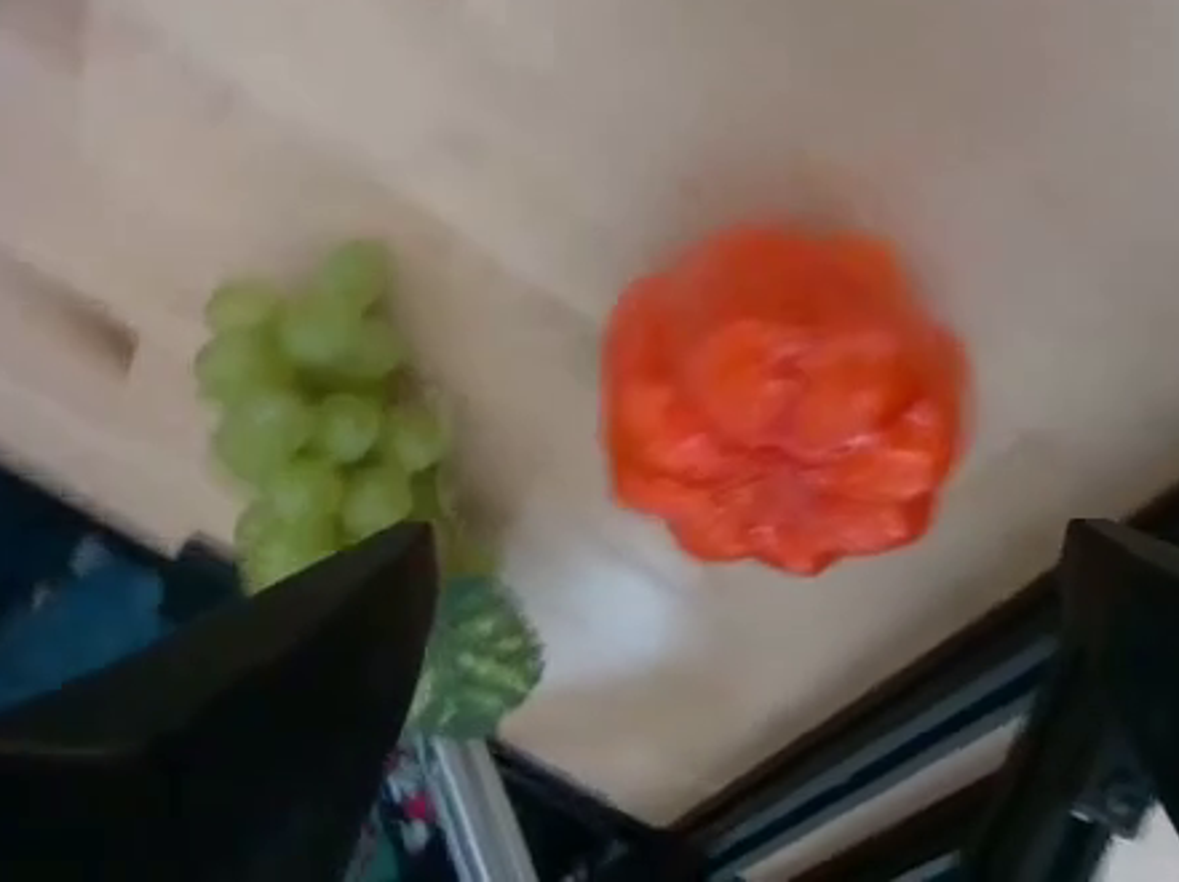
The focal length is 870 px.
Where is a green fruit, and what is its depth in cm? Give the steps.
Pixel: (247, 298)
Opposite edges: (207, 304), (279, 304)
Span in pixels = 279 - 207 = 72 px
Physical span ≈ 1.7 cm
Depth = focal length · physical span / span in pixels = 870 · 1.7 / 72 = 20.5 cm
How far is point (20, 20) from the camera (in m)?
0.204
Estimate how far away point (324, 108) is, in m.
0.199
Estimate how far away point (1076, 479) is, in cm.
20.9
